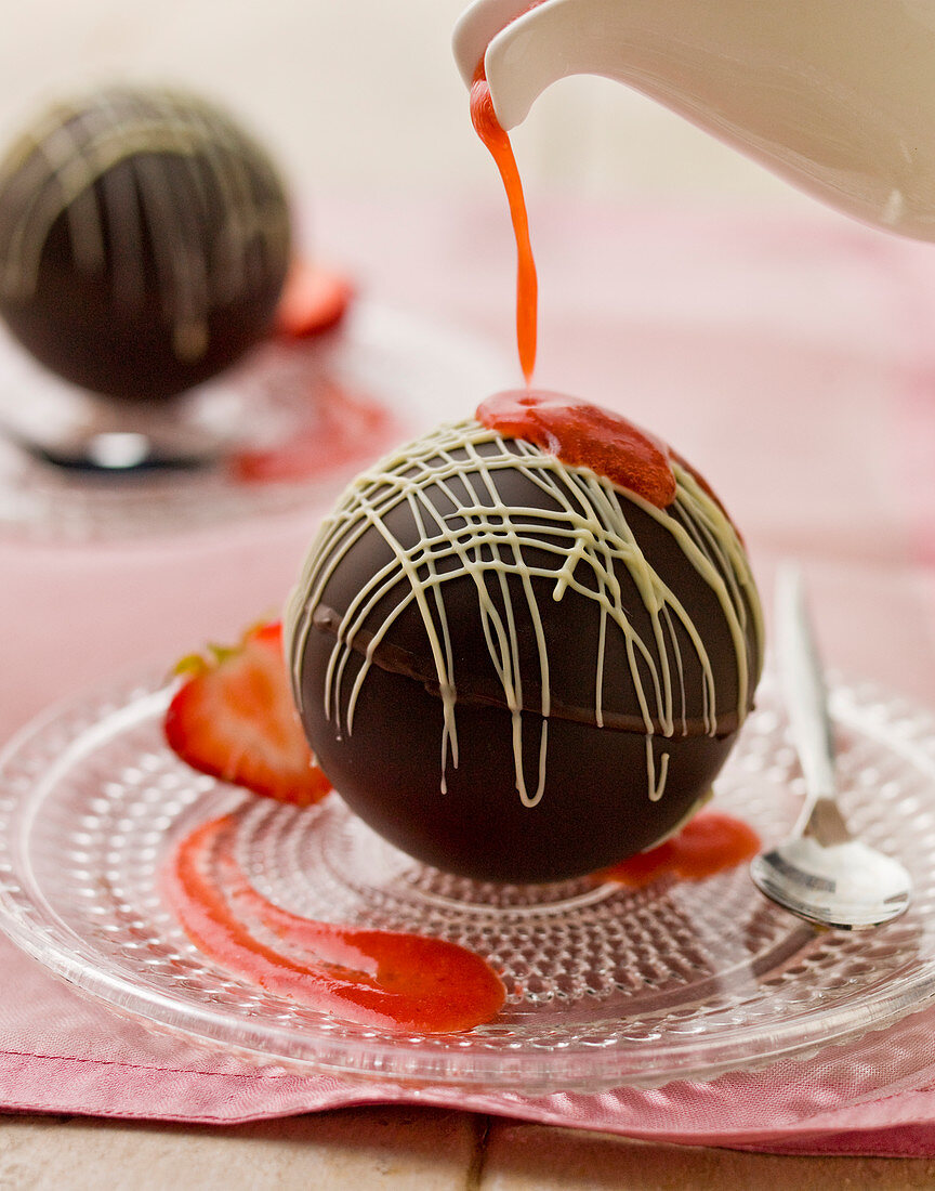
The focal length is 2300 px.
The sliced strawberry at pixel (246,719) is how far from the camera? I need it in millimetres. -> 404
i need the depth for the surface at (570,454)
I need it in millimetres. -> 366
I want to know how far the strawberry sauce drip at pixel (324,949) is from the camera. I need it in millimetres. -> 366
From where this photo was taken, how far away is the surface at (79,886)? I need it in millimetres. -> 379
